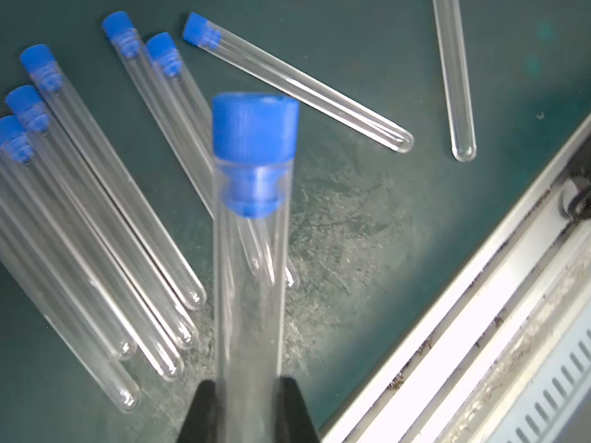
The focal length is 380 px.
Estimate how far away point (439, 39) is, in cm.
25.9
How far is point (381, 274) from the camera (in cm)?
24.3
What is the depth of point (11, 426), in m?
0.19
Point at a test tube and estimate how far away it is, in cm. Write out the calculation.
Position in the image: (203, 34)
Edges: (185, 24), (411, 148)
Size in the image = √((411 − 185)² + (148 − 24)²) = 258 px
Physical size ≈ 16.0 cm
Depth = focal length × physical size / size in the image = 380 × 16.0 / 258 = 23.6 cm
